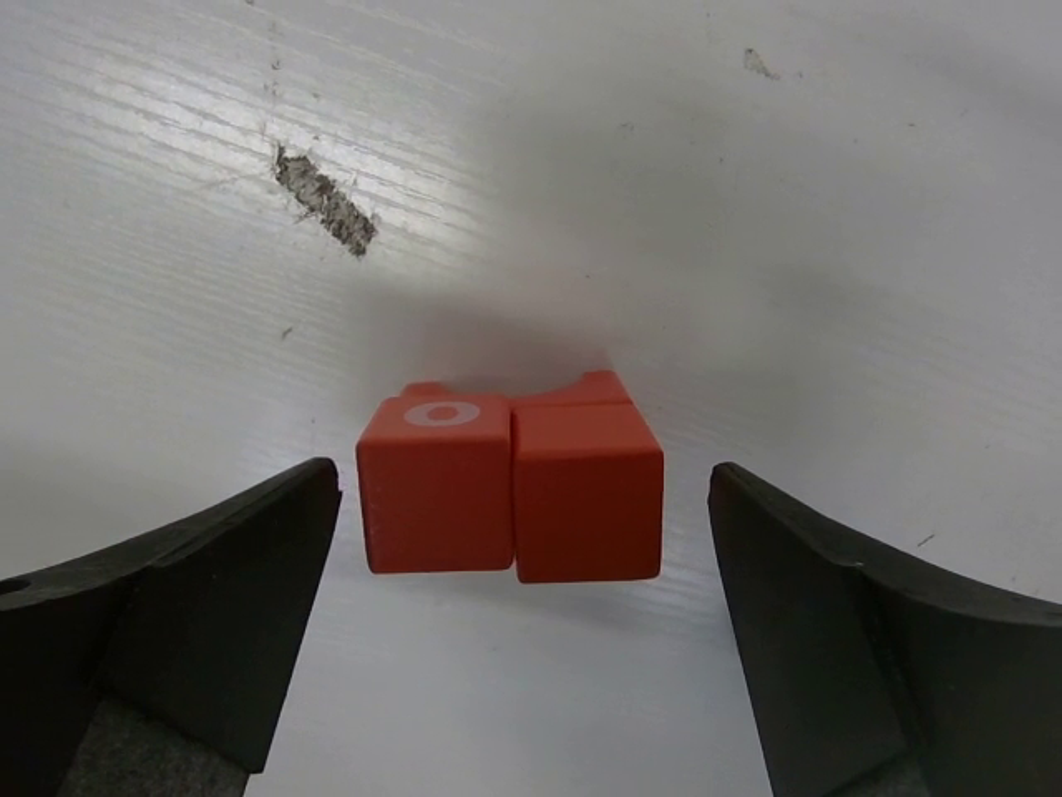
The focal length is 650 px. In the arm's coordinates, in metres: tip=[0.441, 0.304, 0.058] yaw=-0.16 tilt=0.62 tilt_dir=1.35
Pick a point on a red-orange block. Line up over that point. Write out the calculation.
Red-orange block: pixel (433, 447)
Spot straight below the gripper: (520, 477)
Offset right in the image ≈ -0.016 m
Offset up in the image ≈ 0.014 m
Image right, in the arm's axes = (cos(yaw), sin(yaw)) = (cos(-0.16), sin(-0.16)) = (0.987, -0.159)
Image up, in the arm's axes = (-sin(yaw), cos(yaw)) = (0.159, 0.987)
Move = offset right × image right + offset up × image up = -0.016 × (0.987, -0.159) + 0.014 × (0.159, 0.987) = (-0.014, 0.016) m
New position = tip + move = (0.441, 0.304) + (-0.014, 0.016) = (0.427, 0.320) m
Length of the move = √((-0.014)² + 0.016²) = 0.021 m
Lined up before the move (within 0.02 m)? 0.021 ≥ 0.02, so no
